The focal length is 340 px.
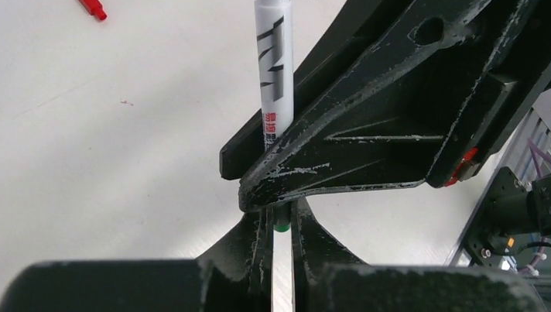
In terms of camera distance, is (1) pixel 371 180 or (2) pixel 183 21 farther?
(2) pixel 183 21

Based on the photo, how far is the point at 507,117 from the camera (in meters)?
0.11

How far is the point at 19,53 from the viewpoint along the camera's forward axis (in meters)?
0.31

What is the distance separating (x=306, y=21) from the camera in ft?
1.56

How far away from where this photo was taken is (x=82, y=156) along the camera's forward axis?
309mm

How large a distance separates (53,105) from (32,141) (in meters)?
0.04

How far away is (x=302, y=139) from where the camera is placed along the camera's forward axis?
0.11 metres

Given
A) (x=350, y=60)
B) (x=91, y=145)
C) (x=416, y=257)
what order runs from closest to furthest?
(x=350, y=60), (x=91, y=145), (x=416, y=257)

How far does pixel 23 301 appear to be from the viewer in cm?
3.3

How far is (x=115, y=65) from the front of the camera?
34.6 cm

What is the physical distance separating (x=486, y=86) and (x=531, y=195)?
1.561ft

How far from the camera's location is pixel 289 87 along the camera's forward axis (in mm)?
97

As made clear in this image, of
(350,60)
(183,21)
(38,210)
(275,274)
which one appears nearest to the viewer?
(275,274)

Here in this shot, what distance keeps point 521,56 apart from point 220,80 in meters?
0.32

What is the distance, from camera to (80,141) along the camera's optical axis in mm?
312

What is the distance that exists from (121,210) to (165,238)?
4.7 cm

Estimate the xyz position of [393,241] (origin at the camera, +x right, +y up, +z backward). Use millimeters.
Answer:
(152, -109, -425)

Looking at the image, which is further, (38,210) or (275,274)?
(38,210)

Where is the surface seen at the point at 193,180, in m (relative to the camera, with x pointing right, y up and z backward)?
(-0.083, -0.025, -0.343)

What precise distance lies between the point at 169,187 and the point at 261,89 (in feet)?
0.85

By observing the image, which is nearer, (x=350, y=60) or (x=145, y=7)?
(x=350, y=60)

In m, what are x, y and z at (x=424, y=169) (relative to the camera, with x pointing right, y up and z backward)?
(0.058, -0.005, -0.129)

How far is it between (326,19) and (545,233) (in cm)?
42.9
